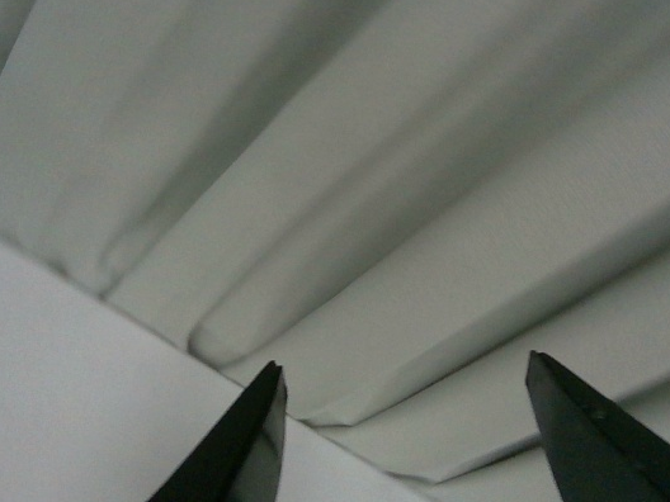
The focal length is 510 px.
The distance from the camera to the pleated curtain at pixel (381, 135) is 292 mm.
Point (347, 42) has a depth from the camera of 286 mm.
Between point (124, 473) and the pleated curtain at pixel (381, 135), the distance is 320 mm.
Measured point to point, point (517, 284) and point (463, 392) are 130 mm apart.
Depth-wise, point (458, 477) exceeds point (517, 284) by 194 mm.
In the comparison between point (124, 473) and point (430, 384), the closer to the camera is point (124, 473).
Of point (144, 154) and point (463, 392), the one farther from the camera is point (463, 392).
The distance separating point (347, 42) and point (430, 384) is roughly 300 mm.
